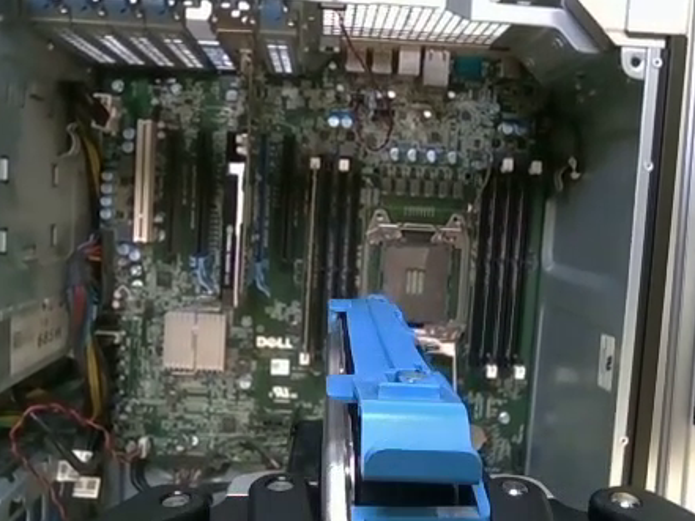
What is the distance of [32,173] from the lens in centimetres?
36.3

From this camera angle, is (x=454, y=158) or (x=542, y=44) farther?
(x=454, y=158)

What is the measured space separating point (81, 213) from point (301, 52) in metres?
0.19

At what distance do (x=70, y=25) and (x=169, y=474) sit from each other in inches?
12.94

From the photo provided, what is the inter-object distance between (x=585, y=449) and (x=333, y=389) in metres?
0.31

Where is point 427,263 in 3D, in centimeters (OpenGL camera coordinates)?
(6.0, -0.2, -47.1)

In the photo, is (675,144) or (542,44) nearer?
(675,144)

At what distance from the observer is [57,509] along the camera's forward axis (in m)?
0.41

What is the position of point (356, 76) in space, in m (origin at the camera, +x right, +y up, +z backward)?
(0.007, 0.134, -0.453)

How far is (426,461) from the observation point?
10.2 cm

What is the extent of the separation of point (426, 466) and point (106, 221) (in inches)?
15.90

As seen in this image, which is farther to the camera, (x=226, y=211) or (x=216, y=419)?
(x=216, y=419)

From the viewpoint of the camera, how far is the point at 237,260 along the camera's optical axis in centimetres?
39.1

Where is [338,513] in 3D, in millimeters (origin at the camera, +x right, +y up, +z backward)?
(-2, -43, -105)

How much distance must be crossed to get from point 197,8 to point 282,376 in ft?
0.89

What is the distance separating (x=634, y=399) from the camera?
1.110 feet

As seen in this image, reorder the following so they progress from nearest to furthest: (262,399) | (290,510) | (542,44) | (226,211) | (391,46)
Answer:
(290,510), (542,44), (226,211), (391,46), (262,399)

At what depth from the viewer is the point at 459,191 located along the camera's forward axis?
0.47m

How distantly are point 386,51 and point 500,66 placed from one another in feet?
0.28

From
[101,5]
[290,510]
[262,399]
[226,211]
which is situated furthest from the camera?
[262,399]

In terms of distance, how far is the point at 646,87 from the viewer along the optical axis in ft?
1.06

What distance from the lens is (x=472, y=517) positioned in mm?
101

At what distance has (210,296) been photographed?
46.4 centimetres
